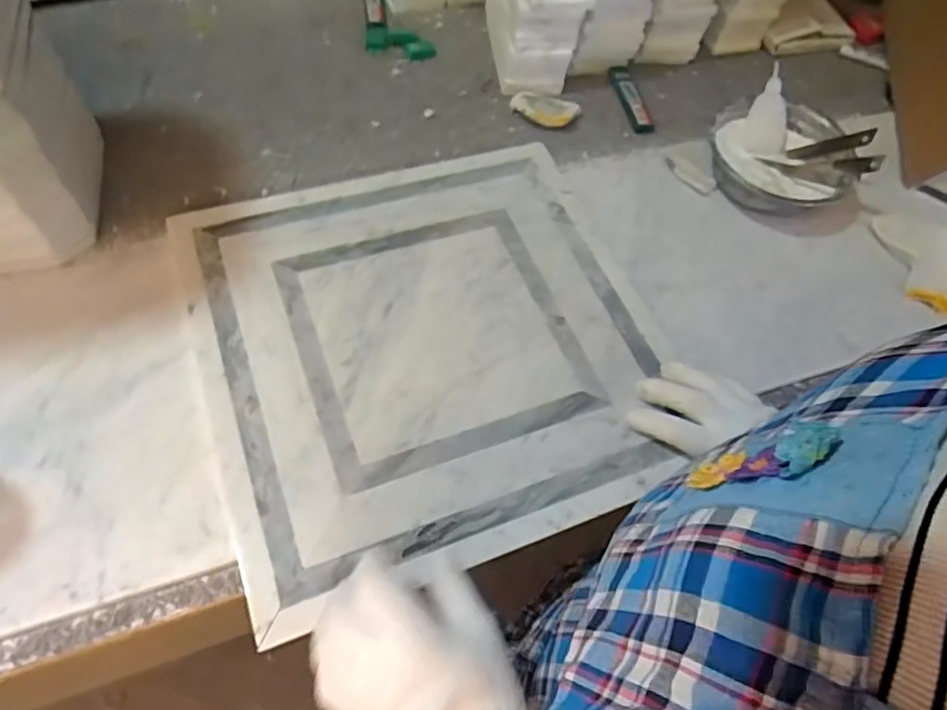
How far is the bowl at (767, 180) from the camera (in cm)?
67.0
